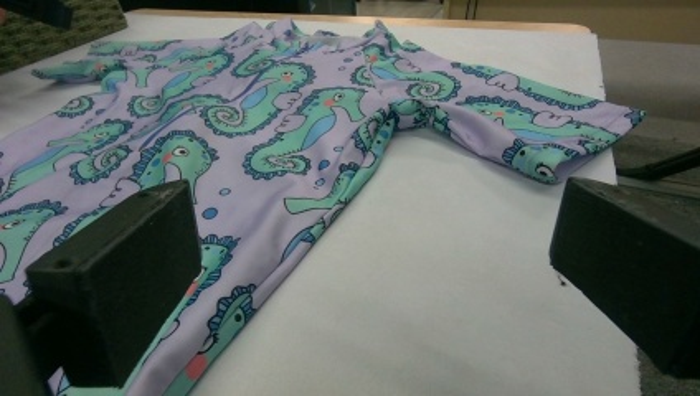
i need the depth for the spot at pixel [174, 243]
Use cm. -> Approximately 7.8 centimetres
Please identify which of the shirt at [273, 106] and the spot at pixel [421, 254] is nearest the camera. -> The spot at pixel [421, 254]
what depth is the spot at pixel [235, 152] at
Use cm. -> Approximately 23.7 centimetres
